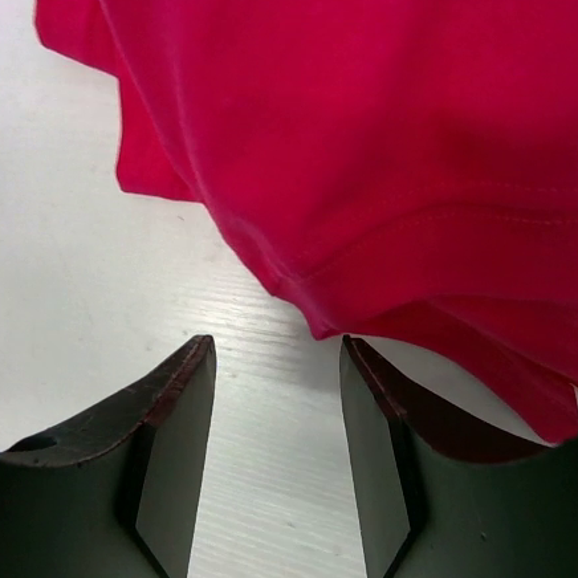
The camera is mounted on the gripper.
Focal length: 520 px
Looking through the camera, the shirt near (x=452, y=133) is about 0.109 meters away.
The lateral correction needed for the shirt near (x=452, y=133) is to the right.
